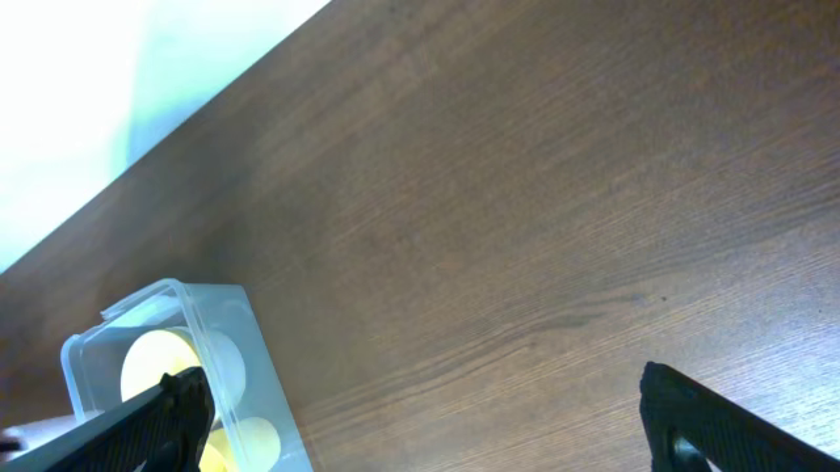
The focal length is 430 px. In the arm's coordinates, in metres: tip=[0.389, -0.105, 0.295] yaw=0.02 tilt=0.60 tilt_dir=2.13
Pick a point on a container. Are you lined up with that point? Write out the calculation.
Container: at (205, 312)
Spot straight below the gripper: (532, 299)
Error right in the image ≈ -0.302 m
Error up in the image ≈ -0.017 m
Image right, in the arm's axes = (cos(yaw), sin(yaw)) = (cos(0.02), sin(0.02)) = (1.000, 0.020)
Image up, in the arm's axes = (-sin(yaw), cos(yaw)) = (-0.020, 1.000)
Move = error right × image right + error up × image up = -0.302 × (1.000, 0.020) + (-0.017) × (-0.020, 1.000) = (-0.302, -0.023) m
Goal = tip + move = (0.389, -0.105) + (-0.302, -0.023) = (0.087, -0.128) m
Length of the move = √((-0.302)² + (-0.023)²) = 0.303 m
Lined up (within 0.02 m)? 0.303 ≥ 0.02, so no
